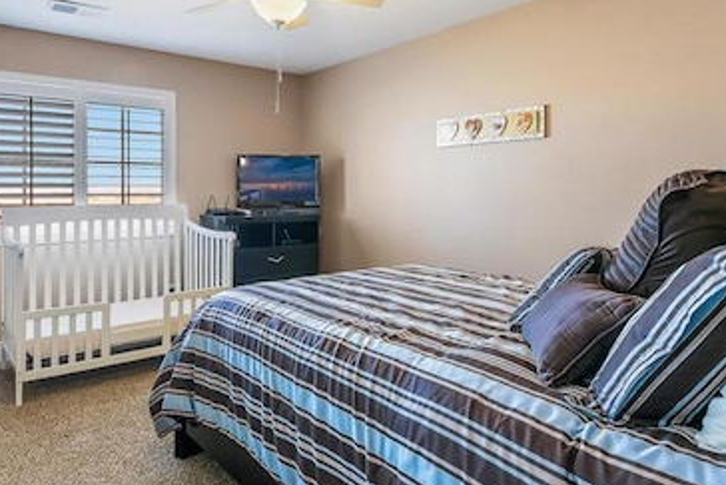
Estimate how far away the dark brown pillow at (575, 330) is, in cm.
133.4
